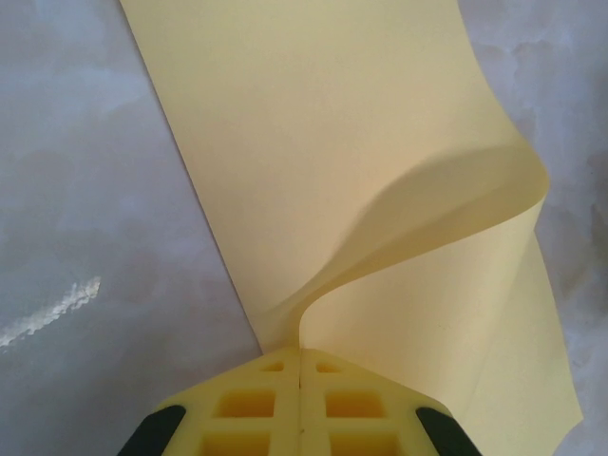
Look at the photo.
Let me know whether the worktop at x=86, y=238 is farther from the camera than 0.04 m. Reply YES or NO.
YES
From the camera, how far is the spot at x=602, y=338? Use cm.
Approximately 13.9 cm.
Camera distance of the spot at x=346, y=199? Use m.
The depth is 0.103 m.
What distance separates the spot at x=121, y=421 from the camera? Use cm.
Roughly 8.4 cm from the viewpoint.
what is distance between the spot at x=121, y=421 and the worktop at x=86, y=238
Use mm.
42 mm
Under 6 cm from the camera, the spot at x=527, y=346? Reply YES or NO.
NO
